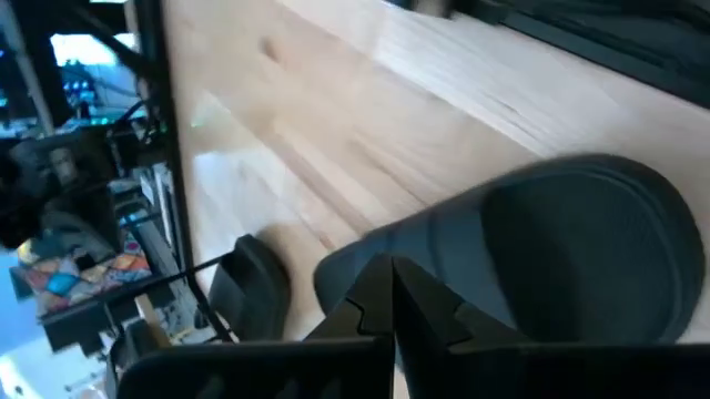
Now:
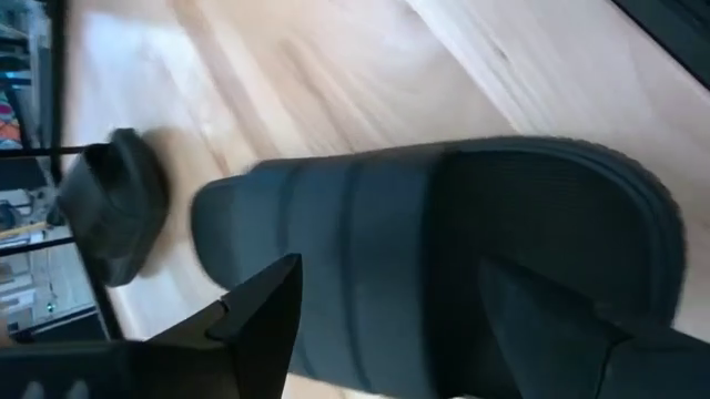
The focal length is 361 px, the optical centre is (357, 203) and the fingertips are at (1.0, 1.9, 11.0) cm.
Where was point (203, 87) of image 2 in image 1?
[295, 187]
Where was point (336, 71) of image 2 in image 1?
[394, 150]
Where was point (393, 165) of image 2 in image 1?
[457, 211]
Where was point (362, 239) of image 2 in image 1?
[454, 274]
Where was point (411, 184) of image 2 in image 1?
[473, 222]
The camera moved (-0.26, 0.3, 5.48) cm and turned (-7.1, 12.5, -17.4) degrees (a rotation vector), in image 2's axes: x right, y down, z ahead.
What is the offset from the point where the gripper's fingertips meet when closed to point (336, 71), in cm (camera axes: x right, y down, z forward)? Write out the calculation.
In image 1: (394, 150)
Lens distortion: small
With the camera's turn undone = (394, 150) rotated by (7.1, -12.5, 17.4) degrees = (337, 106)
Parallax in y = 106 - 71 = 35 px
Pixels from centre = 106 - 203 = -97 px
Depth = (focal length × move down - pixels from centre × move ahead) / parallax = (361 × 0.3 - (-97) × 5.48) / 35 = (108.3 - (-531.56)) / 35 = 639.86 / 35 = 18.3 cm
Right of the camera = (x - centre x) × depth / focal length = (336 - 357) × 18.3 / 361 = -1.1 cm
Down from the camera = (y - centre y) × depth / focal length = (71 - 203) × 18.3 / 361 = -6.7 cm
Offset = (right, down, depth) - fingertips = (-1.1, -6.7, 18.3) - (1.0, 1.9, 11.0) = (-2.1, -8.6, 7.3) cm
Would the fingertips close on that exact spot? no
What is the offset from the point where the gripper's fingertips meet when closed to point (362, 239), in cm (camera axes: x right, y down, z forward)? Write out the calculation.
In image 1: (454, 274)
Lens distortion: small
With the camera's turn undone = (454, 274) rotated by (7.1, -12.5, 17.4) degrees = (355, 240)
Parallax in x = 355 - 362 = -7 px, too small to triangulate
Depth ≈ 12.8 cm
Right of the camera = (x - centre x) × depth / focal length = (362 - 357) × 12.8 / 361 = 0.2 cm
Down from the camera = (y - centre y) × depth / focal length = (239 - 203) × 12.8 / 361 = 1.3 cm
Offset = (right, down, depth) - fingertips = (0.2, 1.3, 12.8) - (1.0, 1.9, 11.0) = (-0.8, -0.6, 1.8) cm
Would the fingertips close on that exact spot? no
